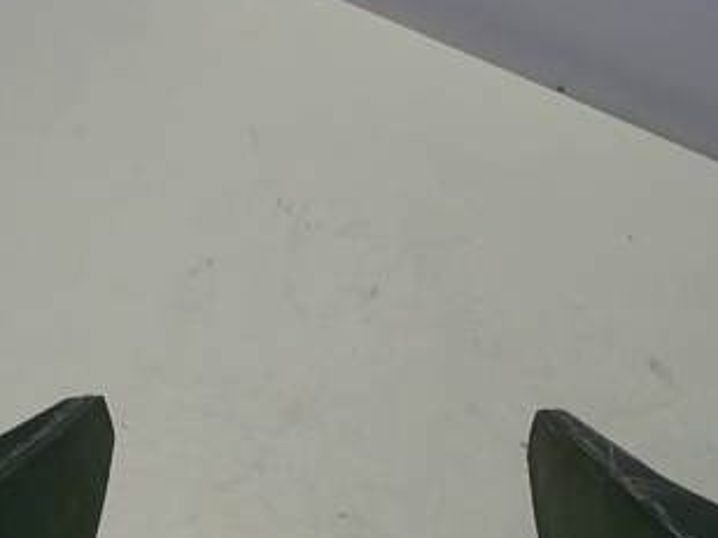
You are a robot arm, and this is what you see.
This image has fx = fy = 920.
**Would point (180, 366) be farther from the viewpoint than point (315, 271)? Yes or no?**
No.

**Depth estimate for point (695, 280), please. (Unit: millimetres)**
Its depth is about 648 millimeters.

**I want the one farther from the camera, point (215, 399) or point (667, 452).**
Point (667, 452) is further.

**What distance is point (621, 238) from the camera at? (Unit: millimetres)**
It's roughly 650 millimeters from the lens.

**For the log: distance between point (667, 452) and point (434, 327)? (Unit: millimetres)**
Best guess: 154 millimeters.

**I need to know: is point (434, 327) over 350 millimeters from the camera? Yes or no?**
Yes.

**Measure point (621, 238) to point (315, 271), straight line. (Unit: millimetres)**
I'd say 246 millimeters.

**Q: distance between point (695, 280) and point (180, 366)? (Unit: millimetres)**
They're about 384 millimeters apart.

